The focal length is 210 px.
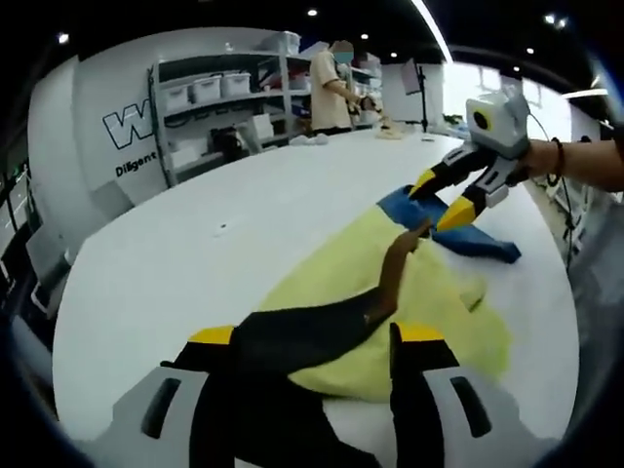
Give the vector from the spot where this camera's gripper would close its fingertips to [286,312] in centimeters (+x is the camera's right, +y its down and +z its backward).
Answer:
(-2.2, 1.4, -3.5)

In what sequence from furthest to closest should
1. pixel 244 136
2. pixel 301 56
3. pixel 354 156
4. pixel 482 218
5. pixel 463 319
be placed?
pixel 301 56
pixel 244 136
pixel 354 156
pixel 482 218
pixel 463 319

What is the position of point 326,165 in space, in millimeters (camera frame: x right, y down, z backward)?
(30, -215, -624)

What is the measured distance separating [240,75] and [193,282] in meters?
2.24

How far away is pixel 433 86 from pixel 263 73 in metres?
3.82

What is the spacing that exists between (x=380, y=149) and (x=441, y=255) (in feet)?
2.29

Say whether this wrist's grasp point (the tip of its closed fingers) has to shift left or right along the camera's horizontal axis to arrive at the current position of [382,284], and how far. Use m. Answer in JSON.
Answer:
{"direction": "right", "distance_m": 0.055}

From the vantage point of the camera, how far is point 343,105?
1.41m

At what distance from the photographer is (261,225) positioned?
336mm

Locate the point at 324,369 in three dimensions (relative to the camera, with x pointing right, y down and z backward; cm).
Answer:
(0.5, 9.0, -11.7)

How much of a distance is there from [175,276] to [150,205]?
532mm

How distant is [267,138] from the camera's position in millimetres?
2153

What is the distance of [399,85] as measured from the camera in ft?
12.11

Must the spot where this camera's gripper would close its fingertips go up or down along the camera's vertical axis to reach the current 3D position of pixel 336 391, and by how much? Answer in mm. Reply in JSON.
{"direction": "down", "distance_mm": 53}

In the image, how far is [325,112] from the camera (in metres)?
1.39

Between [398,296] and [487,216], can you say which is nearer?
[398,296]

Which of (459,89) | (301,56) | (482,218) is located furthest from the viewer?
(459,89)

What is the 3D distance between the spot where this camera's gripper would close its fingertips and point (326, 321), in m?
0.03

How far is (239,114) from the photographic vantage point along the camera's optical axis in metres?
2.35

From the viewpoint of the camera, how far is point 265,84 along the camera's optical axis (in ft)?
7.79

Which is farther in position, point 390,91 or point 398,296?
point 390,91

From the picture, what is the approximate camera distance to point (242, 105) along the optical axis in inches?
91.72

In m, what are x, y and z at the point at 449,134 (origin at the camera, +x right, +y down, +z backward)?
(2.054, -1.537, -2.432)

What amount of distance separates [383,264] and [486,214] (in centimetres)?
30.6

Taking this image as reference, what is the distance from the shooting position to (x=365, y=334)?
12.9 cm

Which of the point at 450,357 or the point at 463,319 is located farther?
the point at 463,319

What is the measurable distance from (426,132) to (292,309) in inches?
87.62
